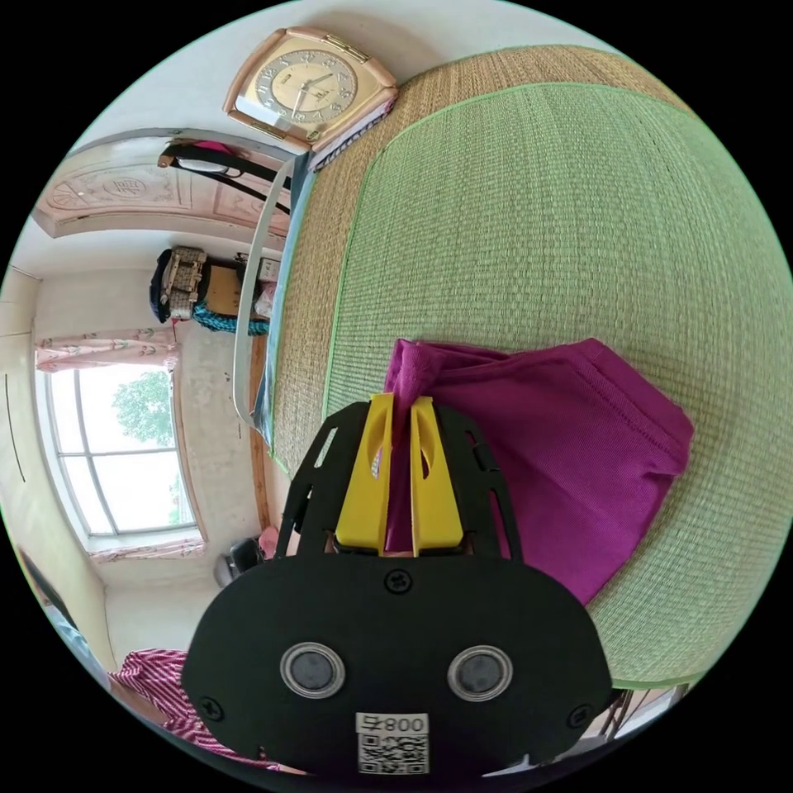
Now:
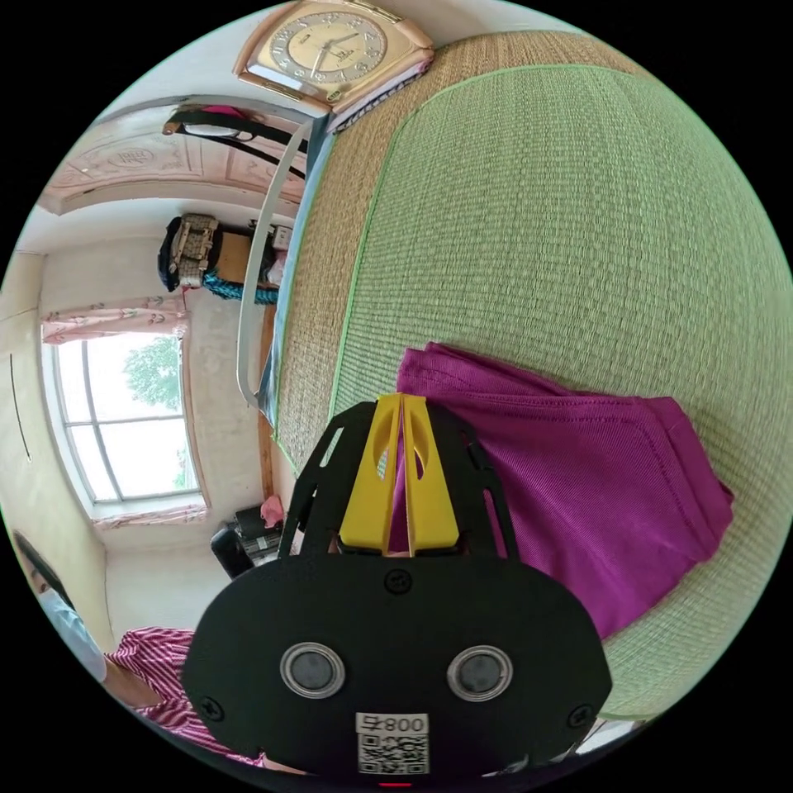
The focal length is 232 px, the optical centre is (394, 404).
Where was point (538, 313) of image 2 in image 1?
[478, 304]
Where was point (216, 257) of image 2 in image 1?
[205, 289]
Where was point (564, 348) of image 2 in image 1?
[500, 325]
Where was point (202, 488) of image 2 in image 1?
[198, 521]
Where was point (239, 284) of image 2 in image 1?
[228, 316]
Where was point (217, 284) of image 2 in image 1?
[207, 316]
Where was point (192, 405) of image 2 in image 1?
[185, 438]
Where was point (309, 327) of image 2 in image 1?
[300, 344]
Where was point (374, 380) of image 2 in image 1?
[359, 379]
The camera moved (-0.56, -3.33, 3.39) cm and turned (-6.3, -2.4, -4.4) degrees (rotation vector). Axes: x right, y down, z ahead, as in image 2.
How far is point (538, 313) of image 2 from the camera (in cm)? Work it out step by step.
Match in image 1: (478, 304)
Lens distortion: too large to triangulate
Estimated depth ~ 10.5 cm
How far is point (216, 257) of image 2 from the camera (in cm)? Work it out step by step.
Match in image 1: (205, 289)
Lens distortion: too large to triangulate
Estimated depth ~ 92.3 cm
